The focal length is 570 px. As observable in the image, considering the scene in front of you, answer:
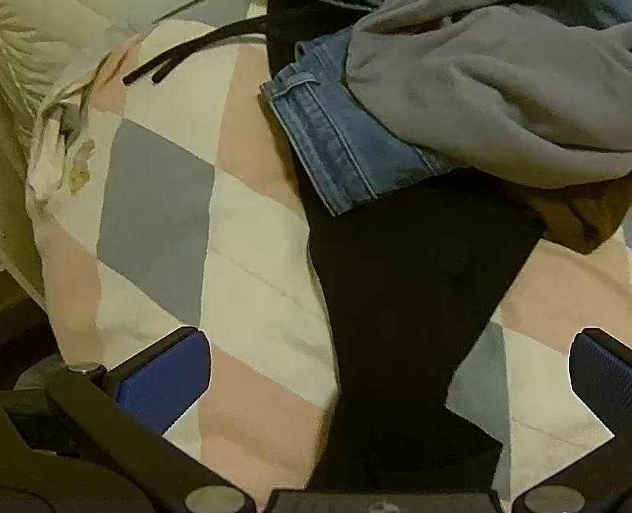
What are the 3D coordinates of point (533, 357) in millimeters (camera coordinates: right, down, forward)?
(168, 82, 424)

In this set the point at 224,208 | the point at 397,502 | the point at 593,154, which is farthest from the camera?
the point at 224,208

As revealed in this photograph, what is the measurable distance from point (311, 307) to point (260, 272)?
49 mm

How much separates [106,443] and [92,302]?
1.523ft

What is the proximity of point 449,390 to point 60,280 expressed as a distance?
1.254 feet

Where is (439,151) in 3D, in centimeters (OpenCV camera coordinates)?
(9.4, -8.0, 42.8)

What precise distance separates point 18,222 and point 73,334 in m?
0.305

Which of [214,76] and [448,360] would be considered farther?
[214,76]

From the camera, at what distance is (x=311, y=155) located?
449 millimetres

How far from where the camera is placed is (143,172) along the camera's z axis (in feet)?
1.664

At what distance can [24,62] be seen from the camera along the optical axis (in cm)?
64.1

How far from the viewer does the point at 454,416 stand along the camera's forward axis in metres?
0.413

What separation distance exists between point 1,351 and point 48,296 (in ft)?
2.198

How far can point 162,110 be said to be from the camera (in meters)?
0.521

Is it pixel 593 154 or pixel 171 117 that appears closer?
pixel 593 154

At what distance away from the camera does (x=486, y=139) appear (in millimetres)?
407

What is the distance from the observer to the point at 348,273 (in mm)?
441

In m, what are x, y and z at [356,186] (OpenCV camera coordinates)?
(0.031, -0.055, 0.446)

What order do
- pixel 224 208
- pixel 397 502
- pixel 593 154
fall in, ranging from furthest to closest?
pixel 224 208 → pixel 593 154 → pixel 397 502

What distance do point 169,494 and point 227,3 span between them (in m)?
0.592

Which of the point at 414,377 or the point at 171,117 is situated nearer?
the point at 414,377

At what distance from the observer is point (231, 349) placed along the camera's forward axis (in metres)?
0.435

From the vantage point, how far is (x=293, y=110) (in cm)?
47.1
